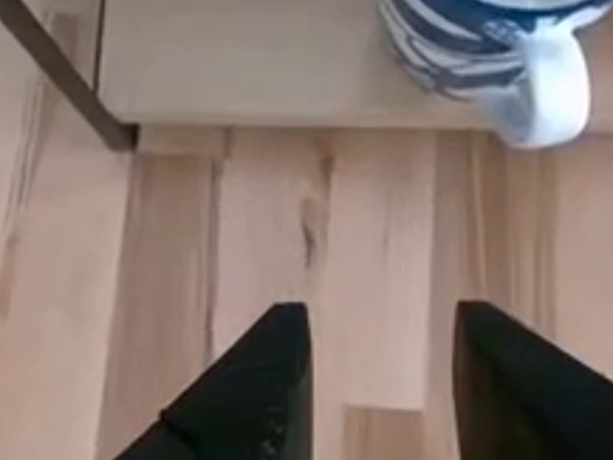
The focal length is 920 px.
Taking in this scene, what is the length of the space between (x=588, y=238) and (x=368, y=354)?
0.107 m

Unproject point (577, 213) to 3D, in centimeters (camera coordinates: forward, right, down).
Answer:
(39.6, 11.6, -0.8)

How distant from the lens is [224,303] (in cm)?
38.9

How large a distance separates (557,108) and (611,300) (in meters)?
0.141

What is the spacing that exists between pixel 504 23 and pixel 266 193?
0.526ft

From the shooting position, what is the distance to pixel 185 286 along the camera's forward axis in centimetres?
39.0

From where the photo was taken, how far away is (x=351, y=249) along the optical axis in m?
0.394

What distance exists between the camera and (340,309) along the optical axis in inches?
15.27

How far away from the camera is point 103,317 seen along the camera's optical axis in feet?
1.272

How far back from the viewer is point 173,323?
387 millimetres

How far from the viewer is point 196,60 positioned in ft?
1.196

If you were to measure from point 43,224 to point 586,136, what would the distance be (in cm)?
23.9

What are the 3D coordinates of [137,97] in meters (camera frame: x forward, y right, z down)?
(0.361, -0.067, -0.053)

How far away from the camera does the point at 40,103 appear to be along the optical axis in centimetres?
40.8

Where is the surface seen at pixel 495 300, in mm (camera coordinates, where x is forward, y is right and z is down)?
(389, 79, 29)

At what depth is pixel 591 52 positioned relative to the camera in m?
0.363
